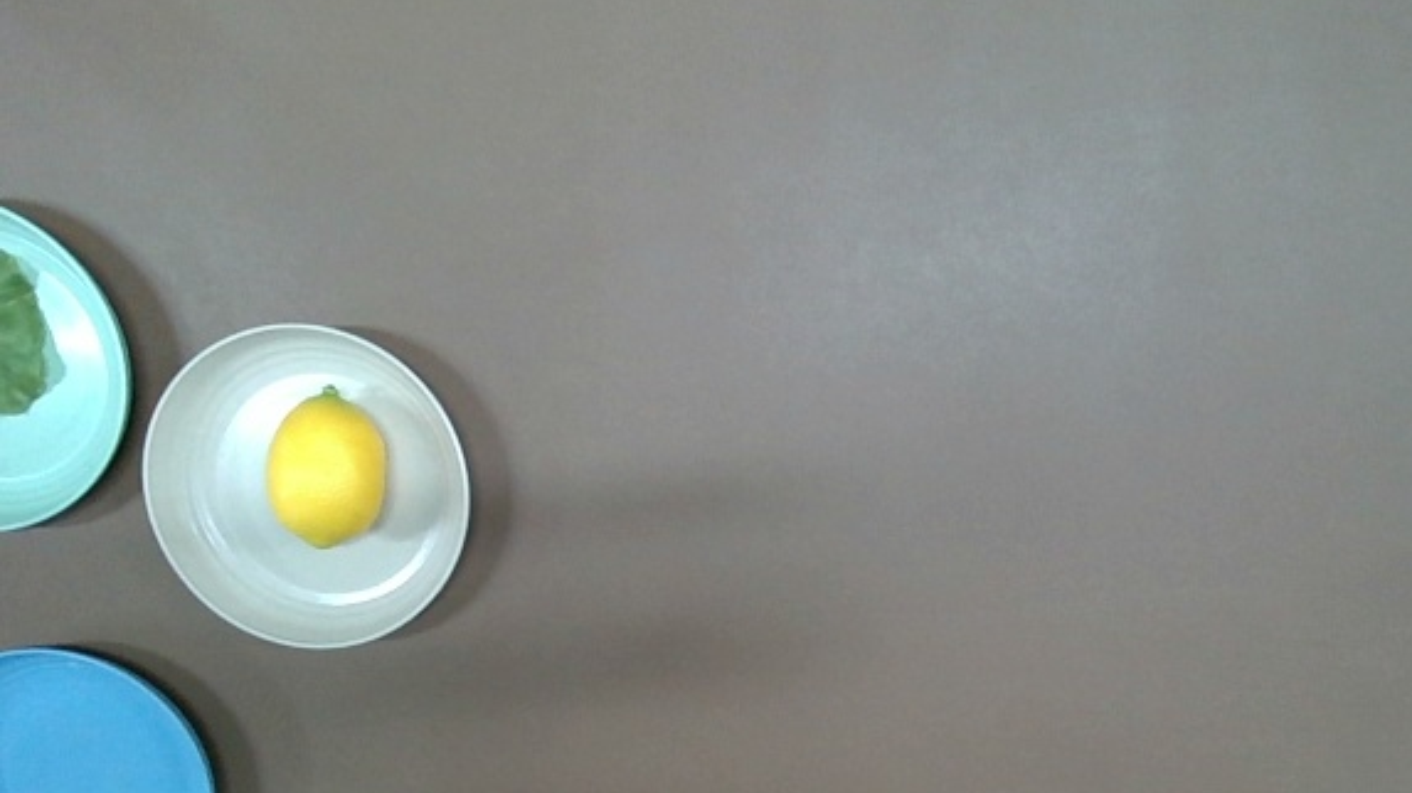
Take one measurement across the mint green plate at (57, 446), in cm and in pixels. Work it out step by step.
Real size ~ 15.4 cm
Edges: (65, 249), (65, 508)
Size in pixels = 508 - 249 = 259 px
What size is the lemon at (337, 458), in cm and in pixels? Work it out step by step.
Real size ~ 7.7 cm
Edges: (286, 527), (369, 417)
Size in pixels = sqrt((369 - 286)**2 + (527 - 417)**2) = 138 px
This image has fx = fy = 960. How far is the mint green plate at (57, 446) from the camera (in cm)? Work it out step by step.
Depth = focal length * real size / size in pixels = 960 * 15.4 / 259 = 57.1 cm
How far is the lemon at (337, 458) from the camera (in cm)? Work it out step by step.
Depth = focal length * real size / size in pixels = 960 * 7.7 / 138 = 53.6 cm
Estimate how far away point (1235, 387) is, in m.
0.575
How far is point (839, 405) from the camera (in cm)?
58.1
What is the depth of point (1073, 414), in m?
0.580
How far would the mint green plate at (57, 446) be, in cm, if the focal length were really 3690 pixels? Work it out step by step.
Depth = focal length * real size / size in pixels = 3690 * 15.4 / 259 = 219.4 cm
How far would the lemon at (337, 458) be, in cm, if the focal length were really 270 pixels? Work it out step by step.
Depth = focal length * real size / size in pixels = 270 * 7.7 / 138 = 15.1 cm
